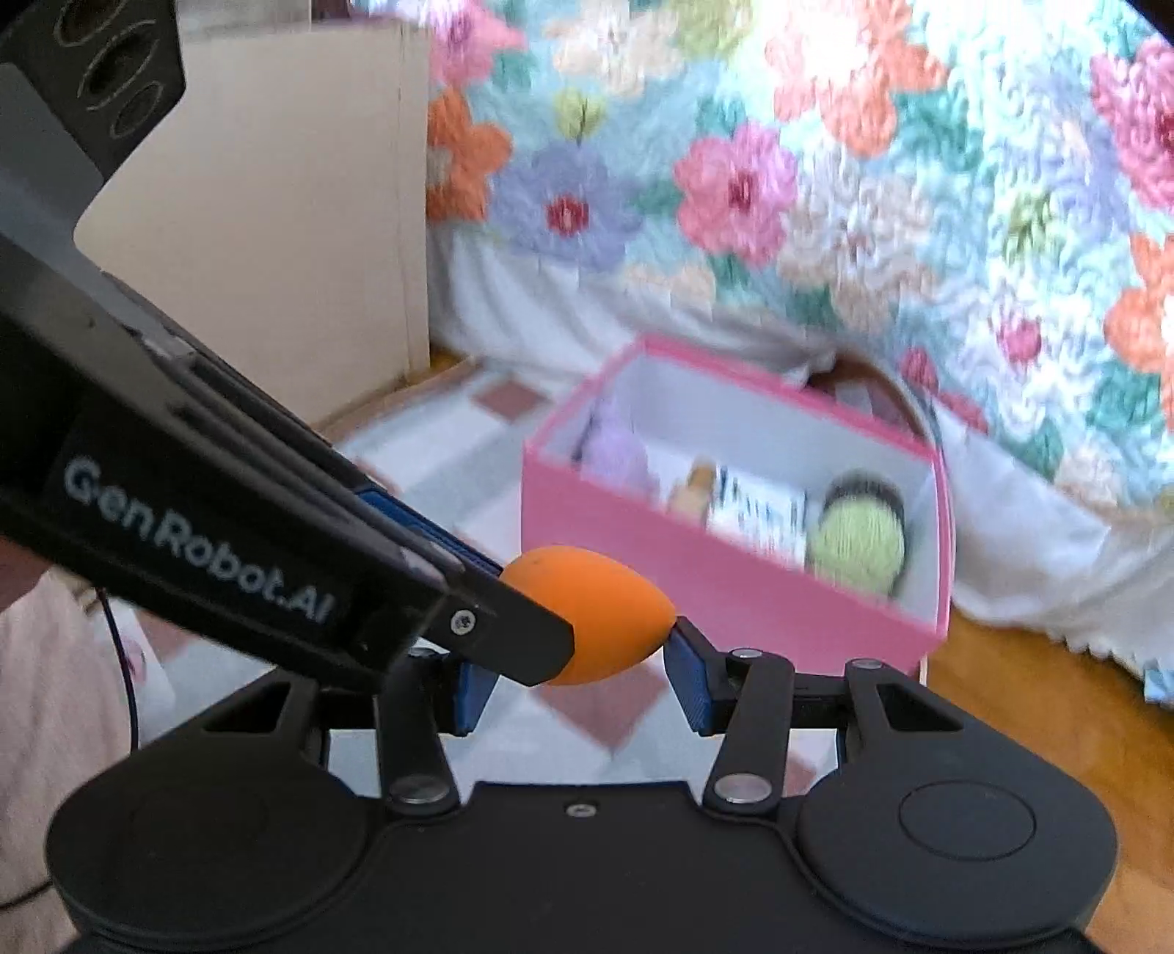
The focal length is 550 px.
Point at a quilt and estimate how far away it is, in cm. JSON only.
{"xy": [947, 187], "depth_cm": 28.2}
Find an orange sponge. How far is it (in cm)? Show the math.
Position in the image: (621, 617)
Endpoints: (566, 547), (623, 670)
Span in pixels = sqrt((623 - 566)^2 + (670 - 547)^2) = 136 px
True span ≈ 3.4 cm
Distance from the camera = focal length * true span / span in pixels = 550 * 3.4 / 136 = 13.8 cm
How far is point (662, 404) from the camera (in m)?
0.498
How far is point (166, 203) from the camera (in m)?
0.257
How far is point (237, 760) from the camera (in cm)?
5.4
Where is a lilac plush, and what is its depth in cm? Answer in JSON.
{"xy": [613, 461], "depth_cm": 40.5}
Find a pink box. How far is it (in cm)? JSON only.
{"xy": [687, 398], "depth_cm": 48.1}
